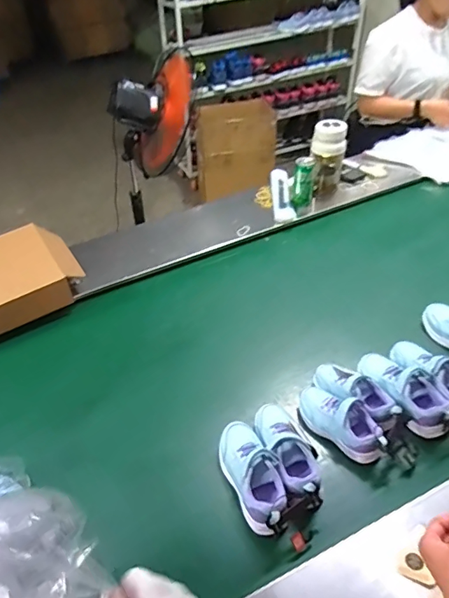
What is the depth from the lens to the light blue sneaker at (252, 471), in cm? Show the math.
Edges: (226, 425), (277, 531)
Real size across the view: about 20.2 cm
Size in the image = sqrt((277 - 226)^2 + (531 - 425)^2) = 118 px
Focal length: about 450 px
Depth = focal length * real size / size in the image = 450 * 20.2 / 118 = 77.0 cm
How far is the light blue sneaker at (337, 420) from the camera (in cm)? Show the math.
Edges: (300, 393), (383, 454)
Real size across the view: about 19.1 cm
Size in the image = sqrt((383 - 300)^2 + (454 - 393)^2) = 103 px
Depth = focal length * real size / size in the image = 450 * 19.1 / 103 = 83.4 cm
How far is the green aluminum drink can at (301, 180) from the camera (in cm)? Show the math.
Edges: (304, 156), (299, 209)
Real size across the view: about 16.3 cm
Size in the image = sqrt((304 - 299)^2 + (209 - 156)^2) = 53 px
Depth = focal length * real size / size in the image = 450 * 16.3 / 53 = 138.4 cm
